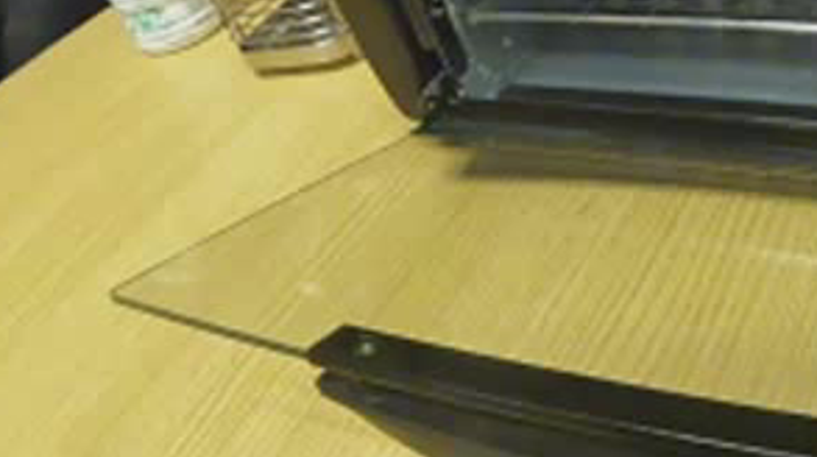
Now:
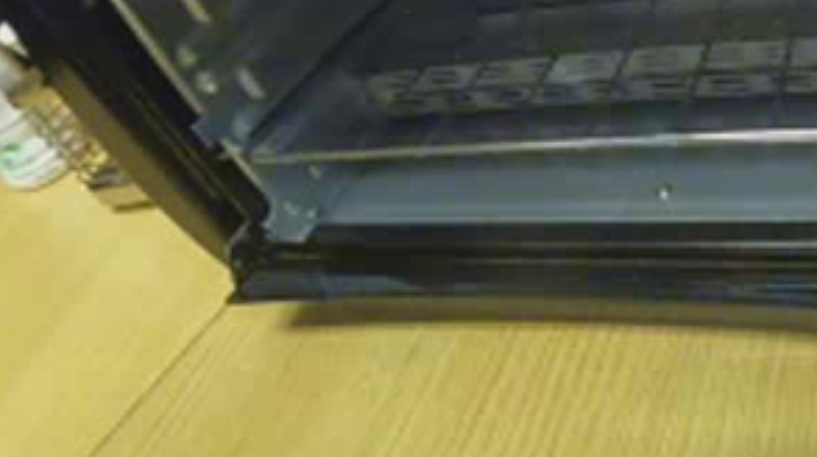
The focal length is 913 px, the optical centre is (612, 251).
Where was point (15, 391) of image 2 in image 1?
[148, 229]
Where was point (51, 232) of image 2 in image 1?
[182, 95]
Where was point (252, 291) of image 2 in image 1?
[435, 137]
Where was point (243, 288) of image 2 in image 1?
[427, 134]
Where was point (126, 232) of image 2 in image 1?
[269, 98]
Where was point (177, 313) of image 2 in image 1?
[331, 166]
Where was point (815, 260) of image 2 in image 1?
out of view
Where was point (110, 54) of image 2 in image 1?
out of view
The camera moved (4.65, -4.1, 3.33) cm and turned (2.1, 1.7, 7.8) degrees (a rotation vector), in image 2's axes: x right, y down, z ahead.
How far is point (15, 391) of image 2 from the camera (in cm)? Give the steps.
Same point in image 1: (148, 229)
Lens distortion: too large to triangulate
Depth ≈ 35.4 cm
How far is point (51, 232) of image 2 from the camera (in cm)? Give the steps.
Same point in image 1: (182, 95)
Lens distortion: too large to triangulate
Depth ≈ 44.9 cm
